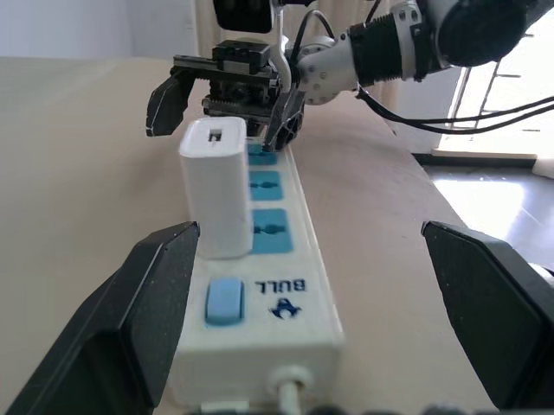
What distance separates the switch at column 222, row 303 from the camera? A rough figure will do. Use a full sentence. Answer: The switch at column 222, row 303 appears at a camera distance of 5 in.
